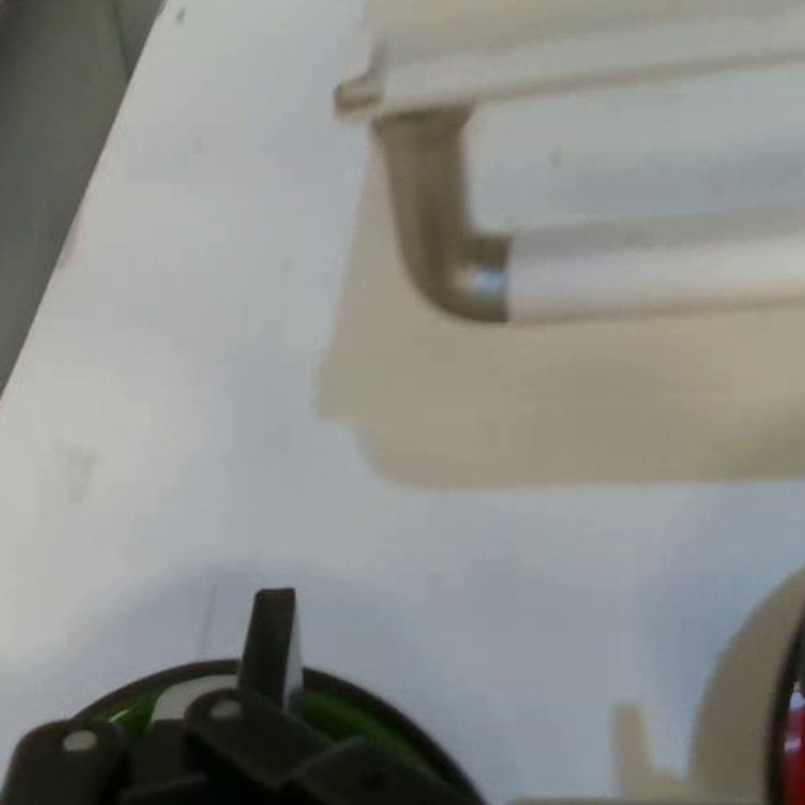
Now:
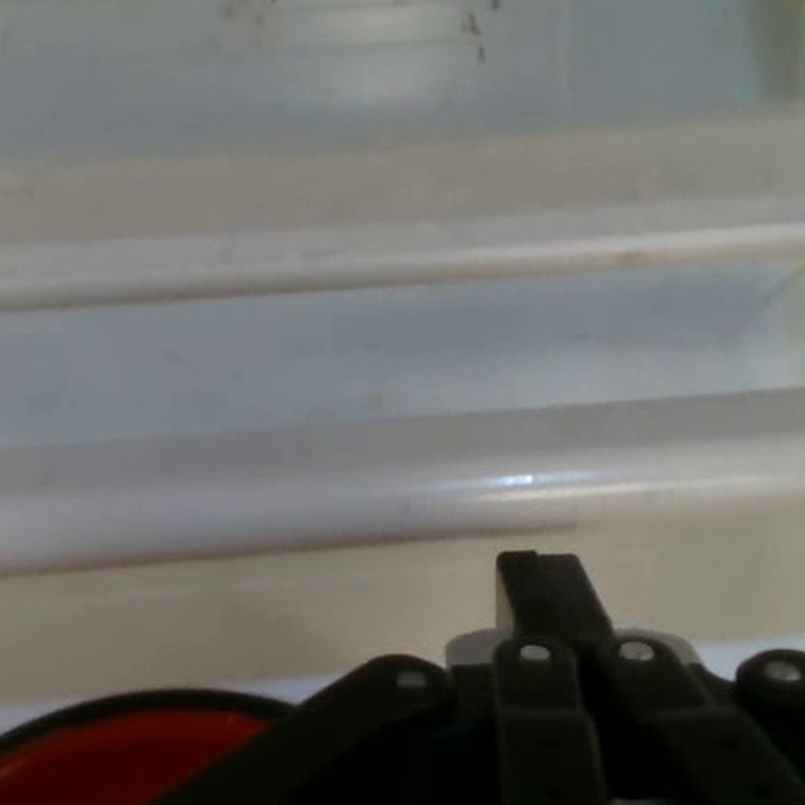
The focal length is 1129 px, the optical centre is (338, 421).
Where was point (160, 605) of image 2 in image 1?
out of view
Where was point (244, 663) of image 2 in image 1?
out of view
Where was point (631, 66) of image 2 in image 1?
out of view
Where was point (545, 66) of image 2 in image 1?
out of view
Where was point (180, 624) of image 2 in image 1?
out of view
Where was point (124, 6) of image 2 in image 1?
out of view
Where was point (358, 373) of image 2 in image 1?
out of view
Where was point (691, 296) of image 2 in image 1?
out of view
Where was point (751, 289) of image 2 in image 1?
out of view
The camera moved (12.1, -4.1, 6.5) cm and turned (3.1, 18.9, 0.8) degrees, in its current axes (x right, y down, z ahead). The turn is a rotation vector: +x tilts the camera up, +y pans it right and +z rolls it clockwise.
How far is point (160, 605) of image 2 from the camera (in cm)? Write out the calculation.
Match in image 1: out of view, so can't triangulate
Depth by eye ≈ 29.7 cm
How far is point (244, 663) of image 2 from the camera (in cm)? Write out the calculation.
Match in image 1: out of view, so can't triangulate
Depth by eye ≈ 29.2 cm
